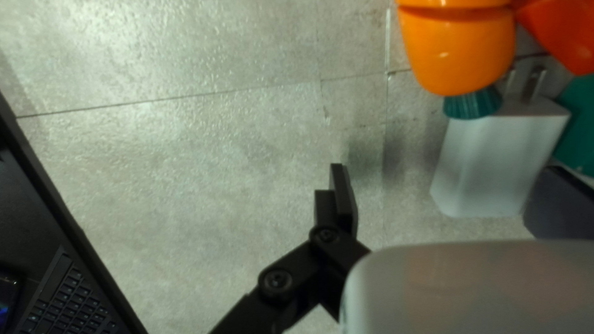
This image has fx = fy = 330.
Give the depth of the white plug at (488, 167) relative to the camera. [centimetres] ~14.3 cm
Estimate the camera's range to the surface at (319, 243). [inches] ~4.1 in
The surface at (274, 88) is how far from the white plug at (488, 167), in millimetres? ~99 mm
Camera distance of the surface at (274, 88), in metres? ~0.147 m
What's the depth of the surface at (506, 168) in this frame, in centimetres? ~14.3 cm
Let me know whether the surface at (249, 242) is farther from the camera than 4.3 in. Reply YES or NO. YES
